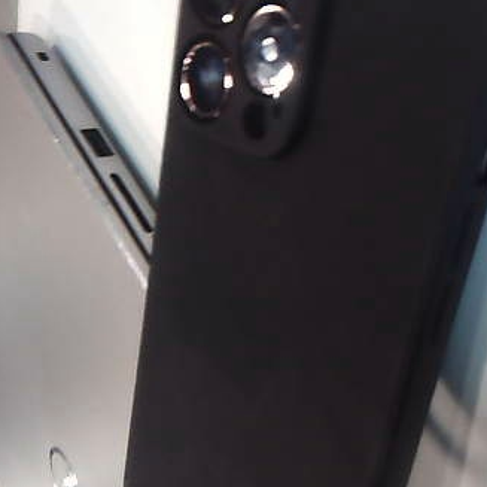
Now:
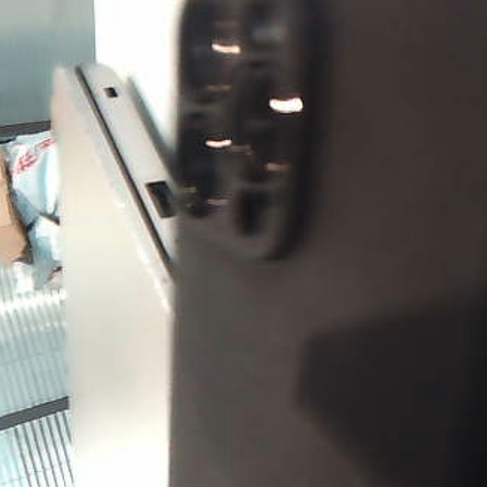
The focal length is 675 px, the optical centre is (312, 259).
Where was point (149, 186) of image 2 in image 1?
[85, 133]
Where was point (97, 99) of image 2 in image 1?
[31, 60]
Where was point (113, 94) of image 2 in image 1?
[44, 58]
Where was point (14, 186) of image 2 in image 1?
out of view
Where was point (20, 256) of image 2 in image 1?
out of view
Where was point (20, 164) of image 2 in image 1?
out of view
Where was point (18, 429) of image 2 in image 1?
out of view
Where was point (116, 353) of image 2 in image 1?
[48, 293]
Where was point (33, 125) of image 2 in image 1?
out of view
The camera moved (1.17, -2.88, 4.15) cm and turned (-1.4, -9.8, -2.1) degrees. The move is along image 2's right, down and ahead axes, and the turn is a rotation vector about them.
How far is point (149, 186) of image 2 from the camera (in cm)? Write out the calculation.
Match in image 1: (85, 133)
Lens distortion: small
Without the rotation = (85, 133) rotated by (1.4, 9.8, 2.1) degrees = (212, 115)
Shift in y = 115 - 186 = -71 px
Pixels from centre = 115 - 259 = -144 px
Depth = (focal length * move down - pixels from centre * move ahead) / shift = (675 * (-2.88) - (-144) * 4.15) / (-71) = (-1944 - (-597.6)) / (-71) = -1346.4 / (-71) = 19.0 cm
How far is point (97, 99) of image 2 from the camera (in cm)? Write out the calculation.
Match in image 1: (31, 60)
Lens distortion: small
Without the rotation = (31, 60) rotated by (1.4, 9.8, 2.1) degrees = (164, 45)
Shift in x = 164 - 97 = 67 px
Pixels from centre = 164 - 312 = -148 px
Depth = (focal length * move right - pixels from centre * move ahead) / shift = (675 * 1.17 - (-148) * 4.15) / 67 = (789.75 - (-614.2)) / 67 = 1403.95 / 67 = 21.0 cm
